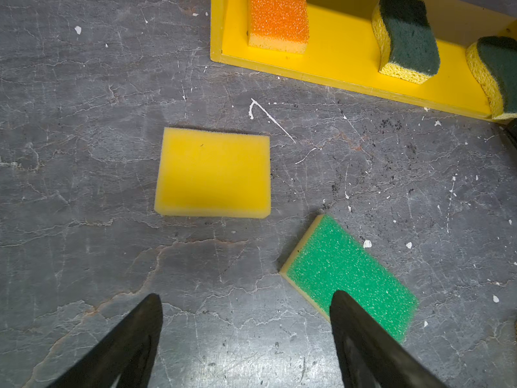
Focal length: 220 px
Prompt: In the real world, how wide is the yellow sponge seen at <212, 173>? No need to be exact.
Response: ~4 inches.

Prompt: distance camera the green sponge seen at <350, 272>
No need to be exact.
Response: ~8 inches.

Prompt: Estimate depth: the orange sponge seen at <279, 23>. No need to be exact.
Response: ~10 inches.

